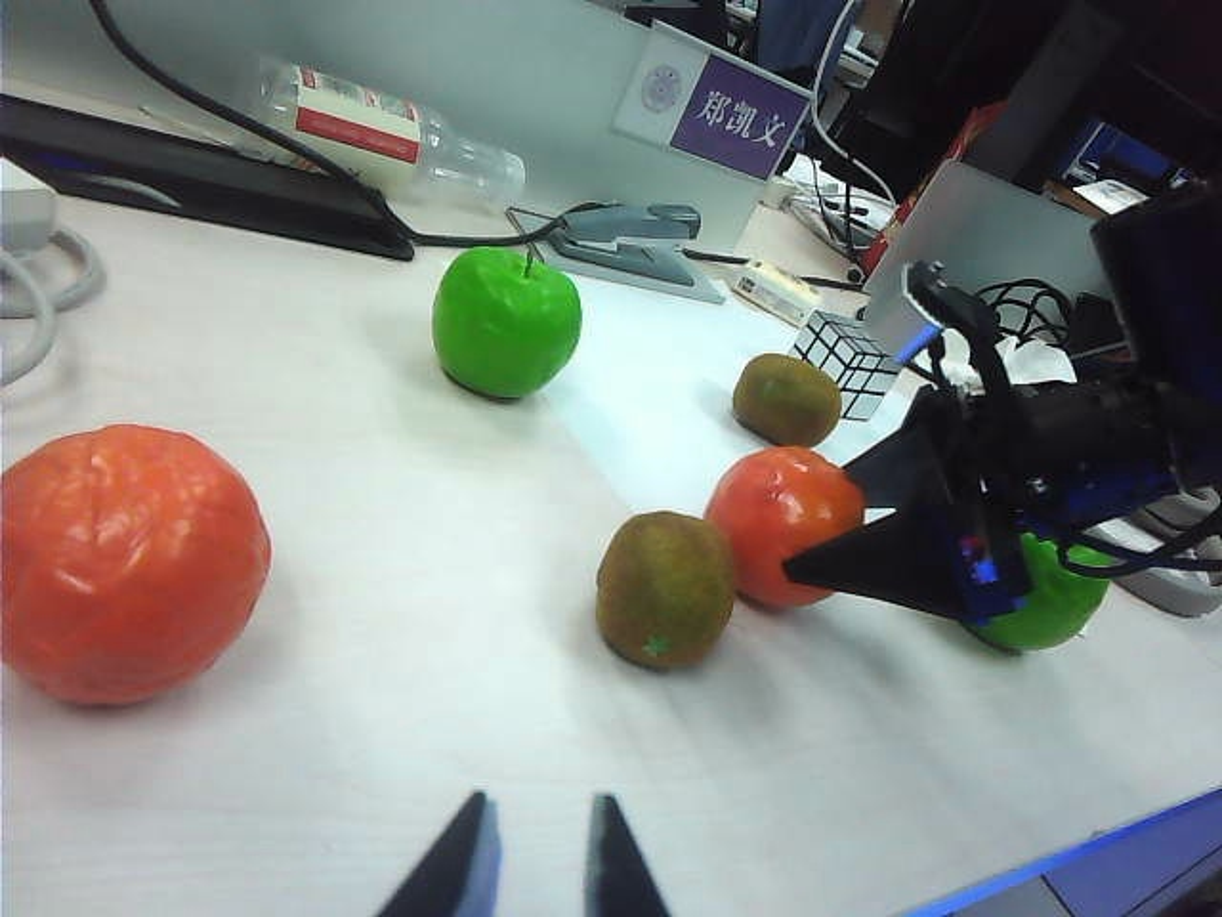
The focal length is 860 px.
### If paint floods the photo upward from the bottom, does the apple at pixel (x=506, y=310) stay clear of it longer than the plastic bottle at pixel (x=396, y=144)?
no

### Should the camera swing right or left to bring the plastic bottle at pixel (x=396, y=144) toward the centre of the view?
left

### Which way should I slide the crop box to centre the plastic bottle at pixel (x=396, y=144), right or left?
left

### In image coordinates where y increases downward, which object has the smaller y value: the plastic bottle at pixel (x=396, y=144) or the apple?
the plastic bottle

